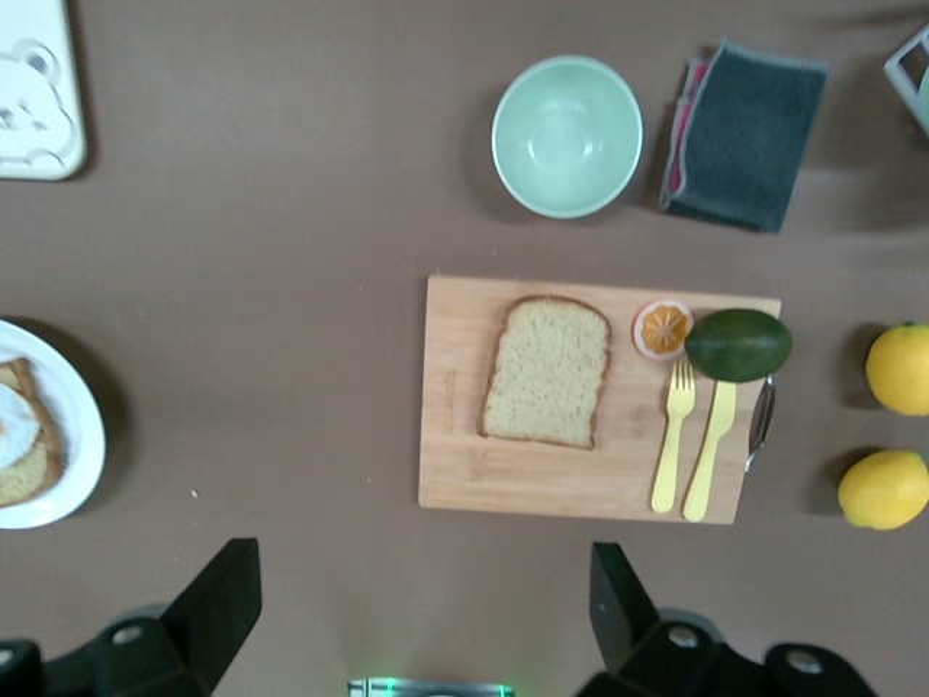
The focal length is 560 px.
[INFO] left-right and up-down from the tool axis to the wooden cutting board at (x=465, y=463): 1 cm to the right, 10 cm down
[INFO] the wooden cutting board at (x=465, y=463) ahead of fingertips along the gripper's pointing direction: 40 cm
